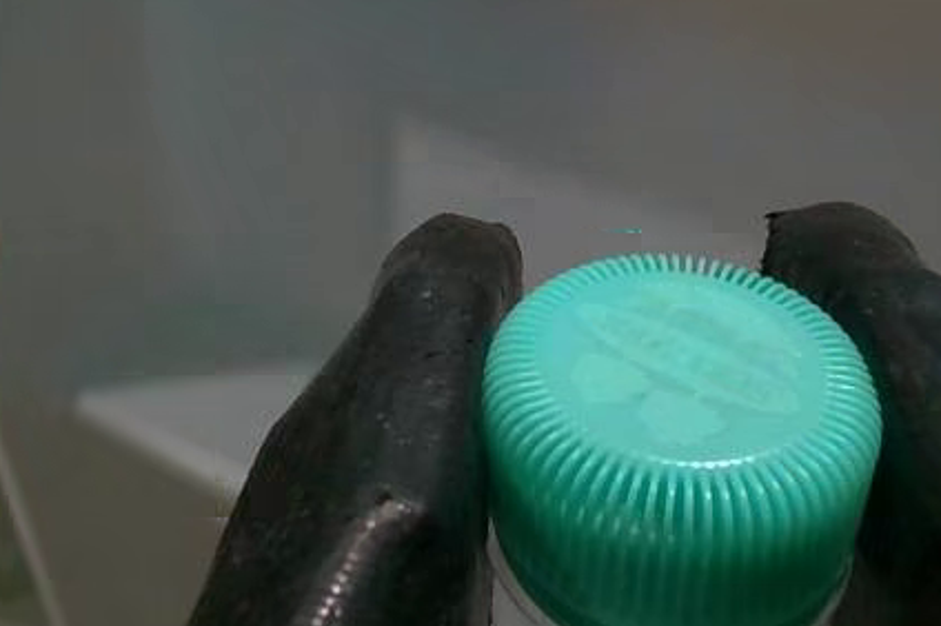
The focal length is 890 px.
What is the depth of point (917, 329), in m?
0.069
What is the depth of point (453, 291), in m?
0.075
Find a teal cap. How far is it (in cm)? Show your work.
Position in the image: (680, 453)
Edge pixels: (491, 465), (875, 465)
Apparent size = 875 - 491 = 384 px
Physical size ≈ 2.7 cm
Depth = focal length · physical size / apparent size = 890 · 2.7 / 384 = 6.3 cm
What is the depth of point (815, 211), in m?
0.089
